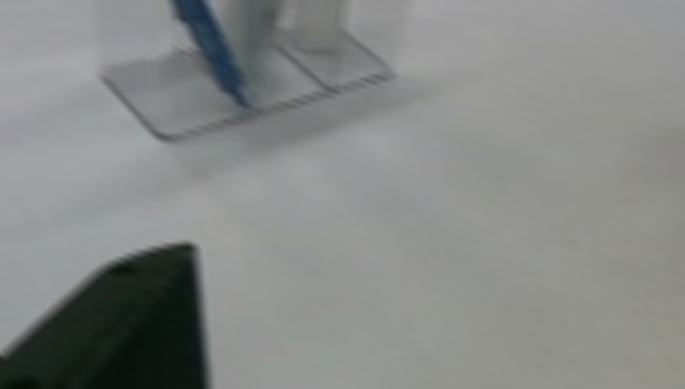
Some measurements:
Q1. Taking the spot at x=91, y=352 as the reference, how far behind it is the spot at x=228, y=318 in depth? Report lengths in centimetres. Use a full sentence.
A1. The offset in depth of the spot at x=228, y=318 relative to the spot at x=91, y=352 is 17.4cm.

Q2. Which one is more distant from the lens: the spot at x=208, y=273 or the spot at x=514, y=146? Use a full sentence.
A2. Looking at the spot at x=208, y=273 and the spot at x=514, y=146, the one further back is the spot at x=514, y=146.

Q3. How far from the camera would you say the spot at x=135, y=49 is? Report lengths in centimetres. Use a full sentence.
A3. The distance from the camera to the spot at x=135, y=49 is 30.3cm.

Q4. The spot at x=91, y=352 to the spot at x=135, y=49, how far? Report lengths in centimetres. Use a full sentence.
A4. distance from the spot at x=91, y=352 to the spot at x=135, y=49 is roughly 24.5cm

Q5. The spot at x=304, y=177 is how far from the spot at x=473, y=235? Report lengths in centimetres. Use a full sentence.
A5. The spot at x=473, y=235 and the spot at x=304, y=177 sit about 7.3cm from each other.

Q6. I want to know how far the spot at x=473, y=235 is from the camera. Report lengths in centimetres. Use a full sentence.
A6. Judging by eye, the spot at x=473, y=235 is 29.6cm from the camera.

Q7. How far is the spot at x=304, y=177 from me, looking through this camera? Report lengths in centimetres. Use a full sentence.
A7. The photo places the spot at x=304, y=177 at a depth of 31.0cm.

